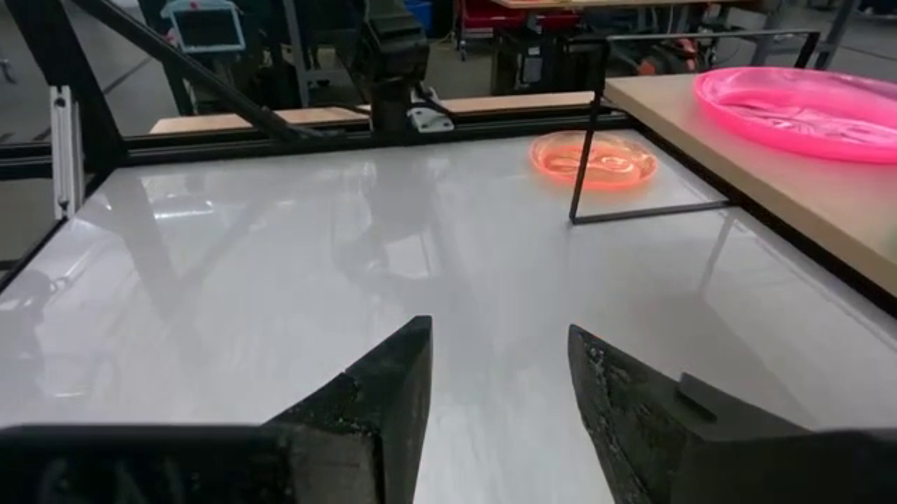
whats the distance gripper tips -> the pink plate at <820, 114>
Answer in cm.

32.3

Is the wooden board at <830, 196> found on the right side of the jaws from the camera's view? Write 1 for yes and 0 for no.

1

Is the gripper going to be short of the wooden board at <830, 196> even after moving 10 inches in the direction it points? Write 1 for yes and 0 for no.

0

